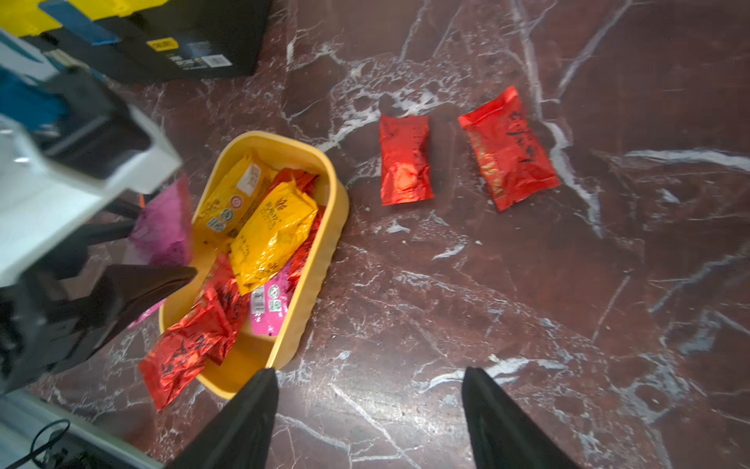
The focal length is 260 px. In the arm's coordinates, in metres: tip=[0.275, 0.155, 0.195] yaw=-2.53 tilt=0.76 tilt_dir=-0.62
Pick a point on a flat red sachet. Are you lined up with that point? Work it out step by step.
Flat red sachet: pixel (403, 160)
Where the gripper would land if lowered straight down: (424, 329)
Gap right in the picture ~ -0.010 m
Gap up in the picture ~ 0.158 m
Picture right, in the arm's axes = (cos(yaw), sin(yaw)) = (cos(-2.53), sin(-2.53)) = (-0.819, -0.574)
Picture up, in the arm's axes = (-sin(yaw), cos(yaw)) = (0.574, -0.819)
Move = gap right * picture right + gap up * picture up = -0.010 * (-0.819, -0.574) + 0.158 * (0.574, -0.819) = (0.099, -0.124) m
Target = tip + move = (0.275, 0.155) + (0.099, -0.124) = (0.374, 0.031) m
Distance to move = sqrt(0.099**2 + (-0.124)**2) = 0.159 m
Lined up (within 0.02 m)? 0.159 >= 0.02, so no
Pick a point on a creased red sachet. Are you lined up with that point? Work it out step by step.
Creased red sachet: pixel (178, 357)
Where the gripper would land if lowered straight down: (424, 329)
Gap right in the picture ~ -0.218 m
Gap up in the picture ~ -0.023 m
Picture right, in the arm's axes = (cos(yaw), sin(yaw)) = (cos(-2.53), sin(-2.53)) = (-0.819, -0.574)
Picture up, in the arm's axes = (-sin(yaw), cos(yaw)) = (0.574, -0.819)
Move = gap right * picture right + gap up * picture up = -0.218 * (-0.819, -0.574) + (-0.023) * (0.574, -0.819) = (0.165, 0.144) m
Target = tip + move = (0.275, 0.155) + (0.165, 0.144) = (0.440, 0.299) m
Distance to move = sqrt(0.165**2 + 0.144**2) = 0.219 m
Lined up (within 0.02 m)? 0.219 >= 0.02, so no
